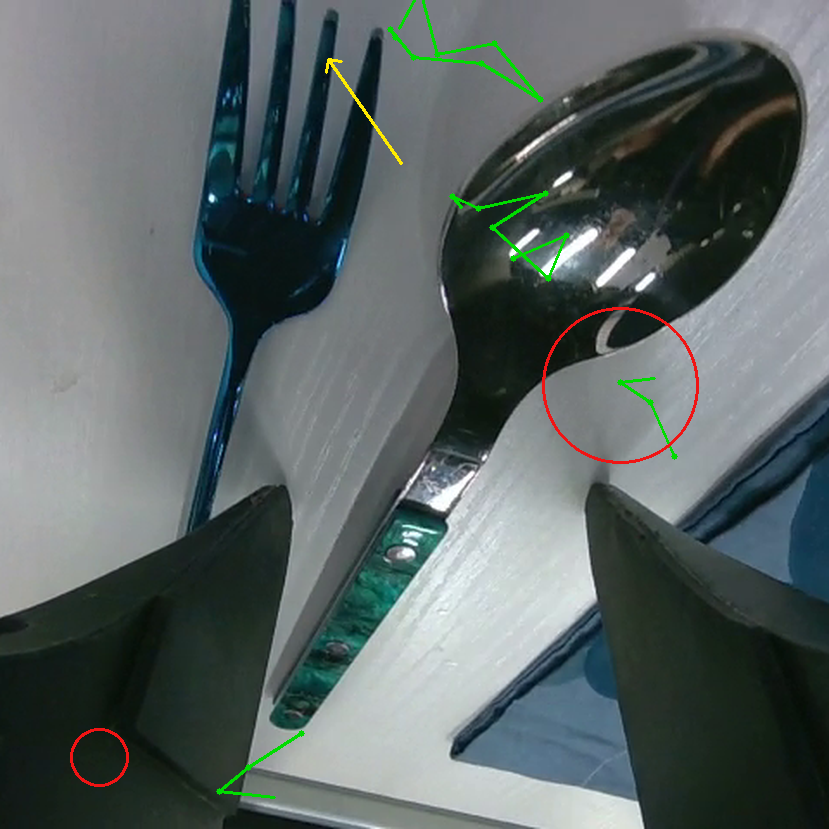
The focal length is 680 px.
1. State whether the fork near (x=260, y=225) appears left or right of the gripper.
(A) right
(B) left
(B)
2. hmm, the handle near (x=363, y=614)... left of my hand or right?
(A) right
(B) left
(B)
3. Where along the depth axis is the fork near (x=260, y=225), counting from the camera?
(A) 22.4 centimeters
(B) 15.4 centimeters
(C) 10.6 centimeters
(C)
